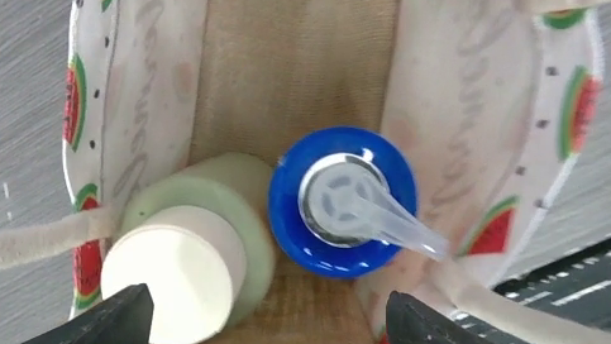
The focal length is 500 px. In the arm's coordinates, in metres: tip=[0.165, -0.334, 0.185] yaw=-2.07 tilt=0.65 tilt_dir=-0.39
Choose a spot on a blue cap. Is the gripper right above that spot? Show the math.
Blue cap: pixel (315, 254)
Where the gripper would land: (278, 260)
Error right in the image: about 0.014 m
Error up in the image: about 0.005 m
Image right, in the arm's axes = (cos(yaw), sin(yaw)) = (cos(-2.07), sin(-2.07)) = (-0.479, -0.878)
Image up, in the arm's axes = (-sin(yaw), cos(yaw)) = (0.878, -0.479)
Move = error right * image right + error up * image up = 0.014 * (-0.479, -0.878) + 0.005 * (0.878, -0.479) = (-0.002, -0.015) m
Target = tip + move = (0.165, -0.334) + (-0.002, -0.015) = (0.163, -0.349) m
Length of the move = sqrt((-0.002)^2 + (-0.015)^2) = 0.015 m
Lined up (within 0.02 m)? 0.015 < 0.02, so yes
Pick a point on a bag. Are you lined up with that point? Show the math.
Bag: pixel (402, 14)
Where the gripper would land: (278, 260)
Error right in the image: about 0.057 m
Error up in the image: about 0.111 m
Image right, in the arm's axes = (cos(yaw), sin(yaw)) = (cos(-2.07), sin(-2.07)) = (-0.479, -0.878)
Image up, in the arm's axes = (-sin(yaw), cos(yaw)) = (0.878, -0.479)
Move = error right * image right + error up * image up = 0.057 * (-0.479, -0.878) + 0.111 * (0.878, -0.479) = (0.070, -0.103) m
Target = tip + move = (0.165, -0.334) + (0.070, -0.103) = (0.235, -0.437) m
Length of the move = sqrt(0.070^2 + (-0.103)^2) = 0.125 m
Lined up (within 0.02 m)? 0.125 >= 0.02, so no
